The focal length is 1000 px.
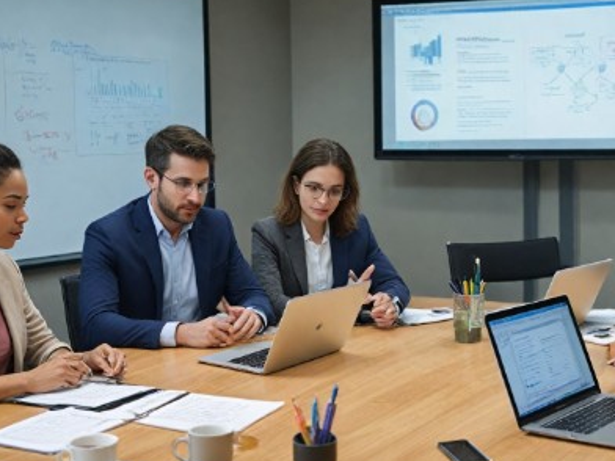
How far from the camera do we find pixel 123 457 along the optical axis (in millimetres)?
1879

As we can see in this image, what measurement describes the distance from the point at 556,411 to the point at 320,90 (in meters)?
3.95

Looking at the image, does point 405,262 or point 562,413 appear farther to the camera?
point 405,262

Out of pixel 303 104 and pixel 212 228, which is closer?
pixel 212 228

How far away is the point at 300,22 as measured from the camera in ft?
19.2

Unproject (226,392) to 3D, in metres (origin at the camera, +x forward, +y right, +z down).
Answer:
(2.34, -0.19, 0.37)

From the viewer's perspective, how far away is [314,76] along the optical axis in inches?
230

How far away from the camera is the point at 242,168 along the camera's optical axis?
18.3ft

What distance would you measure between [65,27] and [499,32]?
81.6 inches

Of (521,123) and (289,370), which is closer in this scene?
(289,370)

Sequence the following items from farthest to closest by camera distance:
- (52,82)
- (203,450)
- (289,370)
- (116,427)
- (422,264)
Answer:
(422,264), (52,82), (289,370), (116,427), (203,450)

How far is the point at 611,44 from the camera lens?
15.4ft

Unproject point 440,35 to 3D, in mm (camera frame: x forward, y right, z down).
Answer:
(5100, 678, -1001)

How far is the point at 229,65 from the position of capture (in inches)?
215

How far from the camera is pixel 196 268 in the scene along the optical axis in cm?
324

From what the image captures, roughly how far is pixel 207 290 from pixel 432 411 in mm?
1264

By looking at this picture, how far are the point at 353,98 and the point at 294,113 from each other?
41 cm

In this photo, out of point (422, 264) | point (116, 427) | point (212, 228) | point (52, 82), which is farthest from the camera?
point (422, 264)

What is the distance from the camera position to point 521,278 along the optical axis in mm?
4025

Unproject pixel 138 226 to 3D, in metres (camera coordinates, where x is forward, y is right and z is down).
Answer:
(3.10, -0.51, -0.01)

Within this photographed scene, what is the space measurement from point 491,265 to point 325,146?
0.94 metres

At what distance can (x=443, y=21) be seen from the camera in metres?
5.08

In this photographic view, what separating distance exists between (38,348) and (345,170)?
49.7 inches
